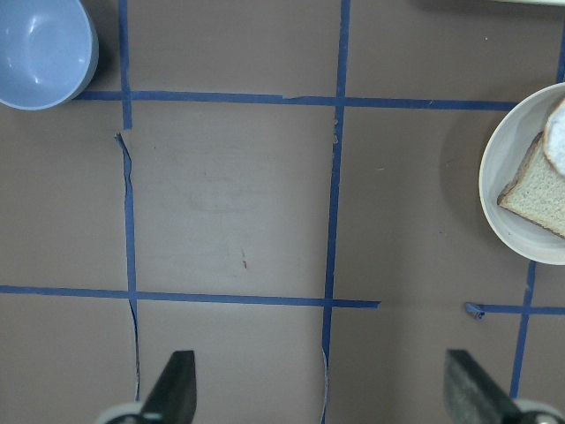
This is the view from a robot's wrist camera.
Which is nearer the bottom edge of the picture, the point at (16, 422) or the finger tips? The point at (16, 422).
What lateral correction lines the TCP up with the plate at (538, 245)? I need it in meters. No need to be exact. Right by 0.28 m.
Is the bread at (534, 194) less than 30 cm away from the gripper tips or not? No.
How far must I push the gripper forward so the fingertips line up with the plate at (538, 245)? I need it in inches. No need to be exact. Approximately 12 in.
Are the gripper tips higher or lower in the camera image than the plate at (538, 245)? Lower.
